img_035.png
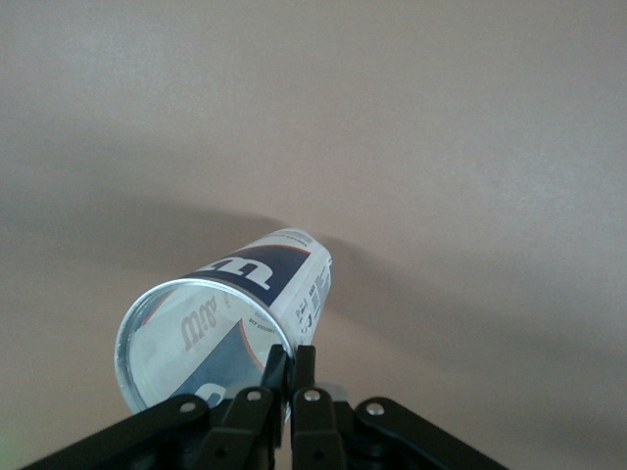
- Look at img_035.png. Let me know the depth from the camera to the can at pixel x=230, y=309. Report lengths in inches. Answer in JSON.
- {"result_in": 9.2}
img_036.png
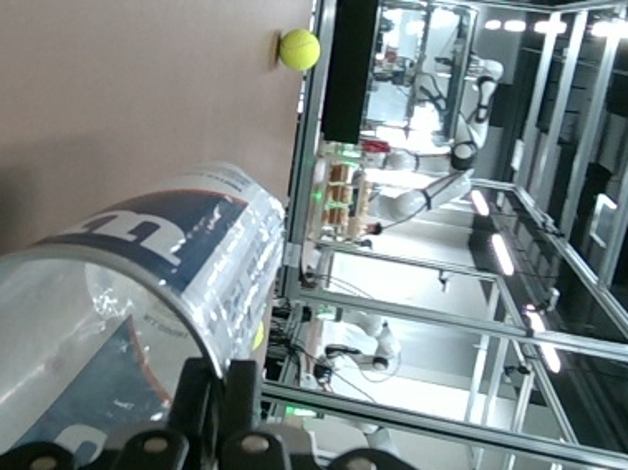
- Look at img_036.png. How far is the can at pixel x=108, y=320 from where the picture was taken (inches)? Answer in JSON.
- {"result_in": 8.3}
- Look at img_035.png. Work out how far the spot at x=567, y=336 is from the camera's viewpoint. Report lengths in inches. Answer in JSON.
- {"result_in": 16.0}
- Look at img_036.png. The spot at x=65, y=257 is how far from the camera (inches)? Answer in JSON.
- {"result_in": 5.8}
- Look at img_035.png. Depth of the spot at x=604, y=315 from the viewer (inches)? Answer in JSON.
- {"result_in": 15.7}
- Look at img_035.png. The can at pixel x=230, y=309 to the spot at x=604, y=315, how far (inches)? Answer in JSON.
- {"result_in": 15.7}
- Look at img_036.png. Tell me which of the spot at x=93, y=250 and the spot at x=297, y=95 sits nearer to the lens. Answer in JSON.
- {"result": "spot at x=93, y=250"}
